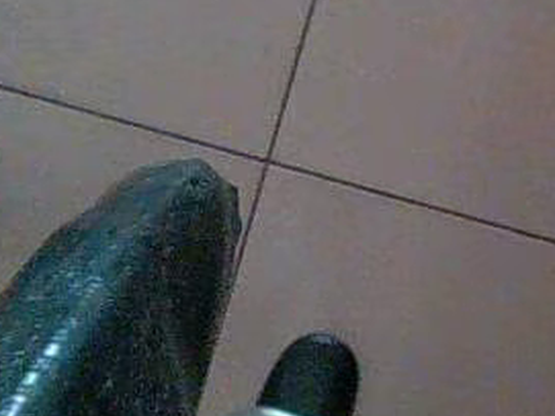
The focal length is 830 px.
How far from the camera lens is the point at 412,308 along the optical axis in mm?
667

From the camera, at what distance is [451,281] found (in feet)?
2.179

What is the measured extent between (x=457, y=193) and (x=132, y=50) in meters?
0.281

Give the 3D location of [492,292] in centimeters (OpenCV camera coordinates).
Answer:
(17.4, 6.9, 66.2)

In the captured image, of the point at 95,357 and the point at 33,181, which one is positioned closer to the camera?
the point at 95,357

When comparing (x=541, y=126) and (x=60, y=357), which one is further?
(x=541, y=126)

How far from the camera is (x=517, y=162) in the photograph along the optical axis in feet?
2.163

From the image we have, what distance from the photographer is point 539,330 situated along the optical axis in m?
0.659

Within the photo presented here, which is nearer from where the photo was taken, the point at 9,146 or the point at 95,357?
the point at 95,357

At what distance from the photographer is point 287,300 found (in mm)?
674

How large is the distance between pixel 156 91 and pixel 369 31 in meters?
0.174

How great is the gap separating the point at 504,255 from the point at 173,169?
23.60 inches

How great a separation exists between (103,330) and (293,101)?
2.000ft

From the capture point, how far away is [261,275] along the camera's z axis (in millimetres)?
674

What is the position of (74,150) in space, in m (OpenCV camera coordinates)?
(-0.154, -0.045, 0.684)

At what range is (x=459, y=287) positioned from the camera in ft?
2.179

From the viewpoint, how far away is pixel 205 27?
67.5cm

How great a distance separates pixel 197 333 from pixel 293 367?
22.48 inches

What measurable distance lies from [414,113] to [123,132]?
0.229 m

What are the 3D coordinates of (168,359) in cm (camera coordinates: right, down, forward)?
(-1.0, 1.4, 8.2)

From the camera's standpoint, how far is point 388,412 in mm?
670
